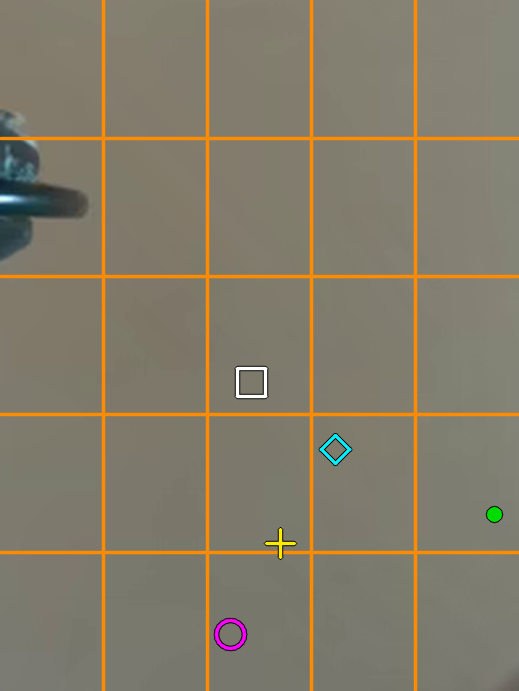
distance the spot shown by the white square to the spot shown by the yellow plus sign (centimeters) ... 8.6
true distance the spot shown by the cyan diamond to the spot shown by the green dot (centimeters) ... 8.2
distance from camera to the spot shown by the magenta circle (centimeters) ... 47.1
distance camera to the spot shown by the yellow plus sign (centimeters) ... 44.9
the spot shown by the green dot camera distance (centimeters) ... 42.1
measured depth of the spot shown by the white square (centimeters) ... 42.4
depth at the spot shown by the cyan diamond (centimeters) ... 42.6
